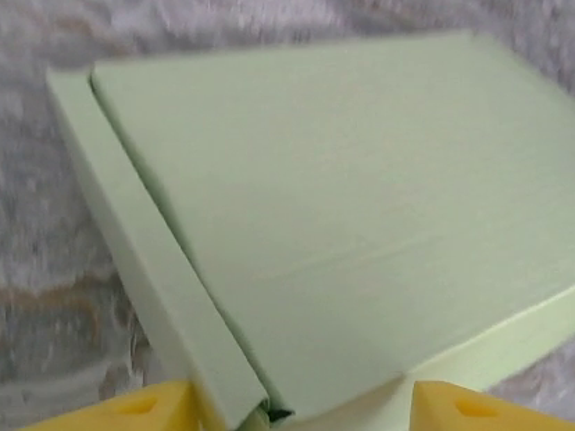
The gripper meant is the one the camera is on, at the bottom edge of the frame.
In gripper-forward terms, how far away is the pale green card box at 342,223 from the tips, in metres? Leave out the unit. 0.034
